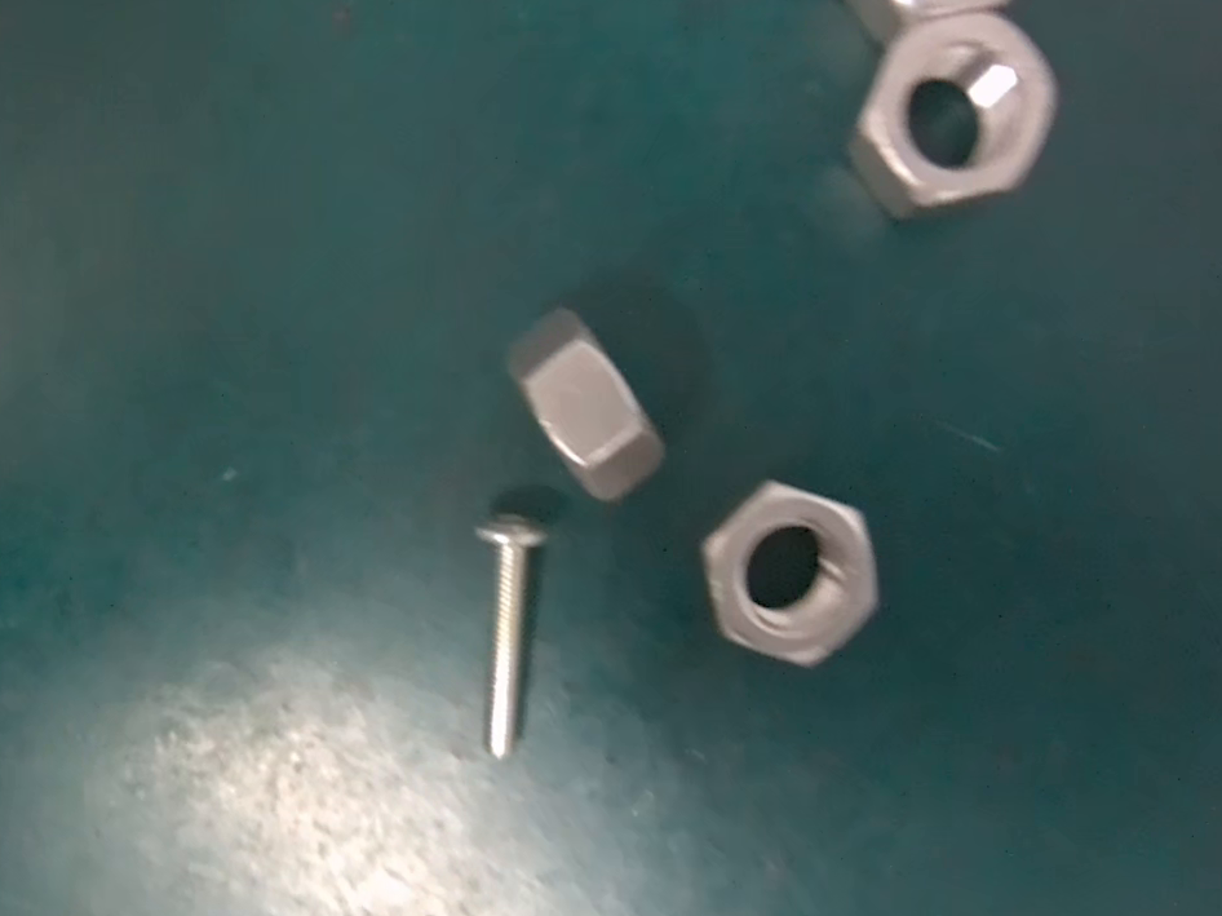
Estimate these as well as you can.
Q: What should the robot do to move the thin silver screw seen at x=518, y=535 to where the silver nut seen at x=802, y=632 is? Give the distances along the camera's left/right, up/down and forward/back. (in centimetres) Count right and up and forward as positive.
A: [4.3, -1.3, -1.0]
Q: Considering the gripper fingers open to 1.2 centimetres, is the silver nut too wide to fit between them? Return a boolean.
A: true
